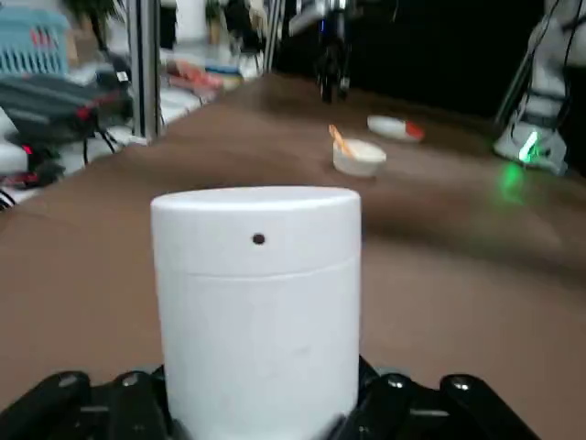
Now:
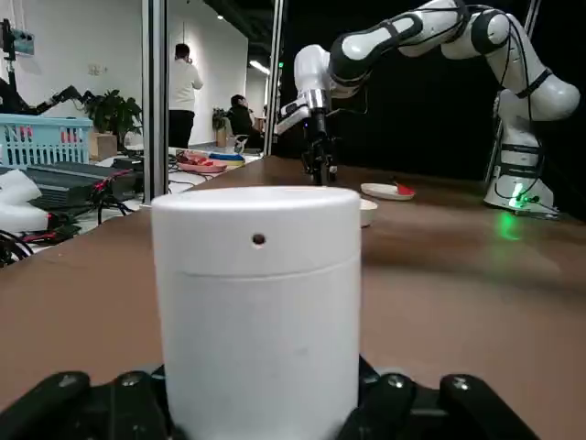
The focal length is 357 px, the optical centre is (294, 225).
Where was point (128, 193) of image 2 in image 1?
[115, 119]
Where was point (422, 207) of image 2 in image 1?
[428, 153]
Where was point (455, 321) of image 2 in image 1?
[452, 307]
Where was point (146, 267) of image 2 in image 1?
[138, 225]
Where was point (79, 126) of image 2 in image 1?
[52, 25]
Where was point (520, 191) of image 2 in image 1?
[534, 141]
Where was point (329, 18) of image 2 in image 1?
out of view
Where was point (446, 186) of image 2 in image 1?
[455, 124]
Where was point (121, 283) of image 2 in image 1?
[113, 248]
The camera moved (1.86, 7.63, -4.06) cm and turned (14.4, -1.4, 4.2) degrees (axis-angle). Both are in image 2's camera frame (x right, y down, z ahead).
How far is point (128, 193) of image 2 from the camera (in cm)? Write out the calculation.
In image 1: (115, 119)
Lens distortion: small
Corrected for the turn = (115, 119) rotated by (-14.4, 1.4, -4.2) degrees = (128, 225)
Shift in y = 225 - 193 = 32 px
Pixels from centre = 225 - 225 = 0 px
Depth = (focal length * move down - pixels from centre * move ahead) / shift = (357 * 7.63 - 0 * (-4.06)) / 32 = (2723.91 - 0) / 32 = 2723.91 / 32 = 85.1 cm
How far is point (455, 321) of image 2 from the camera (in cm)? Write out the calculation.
In image 1: (452, 307)
Lens distortion: small
Corrected for the turn = (452, 307) rotated by (-14.4, 1.4, -4.2) degrees = (488, 397)
Shift in y = 397 - 321 = 76 px
Pixels from centre = 397 - 225 = 172 px
Depth = (focal length * move down - pixels from centre * move ahead) / shift = (357 * 7.63 - 172 * (-4.06)) / 76 = (2723.91 - (-698.32)) / 76 = 3422.23 / 76 = 45.0 cm
